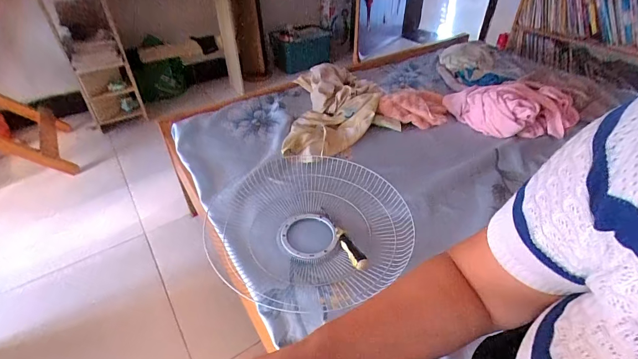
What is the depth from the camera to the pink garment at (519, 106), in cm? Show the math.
Edge pixels: (446, 109), (578, 111)
Physical size parallel to the image plane ≈ 42.6 cm
Apparent size = √((578 - 446)² + (111 - 109)²) = 132 px
Focal length ≈ 340 px
Distance = focal length × physical size / apparent size = 340 × 42.6 / 132 = 109.7 cm
